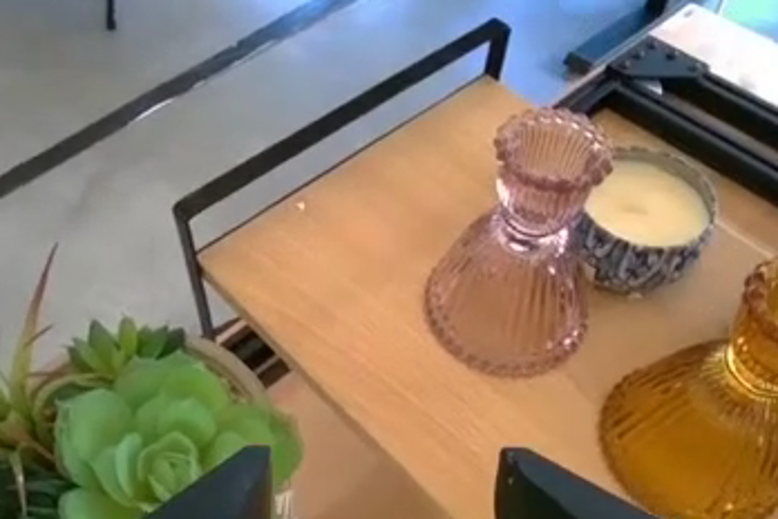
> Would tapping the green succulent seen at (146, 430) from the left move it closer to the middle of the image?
yes
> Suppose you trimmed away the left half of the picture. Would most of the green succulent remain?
no
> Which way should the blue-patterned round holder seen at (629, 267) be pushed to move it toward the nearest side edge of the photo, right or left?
right
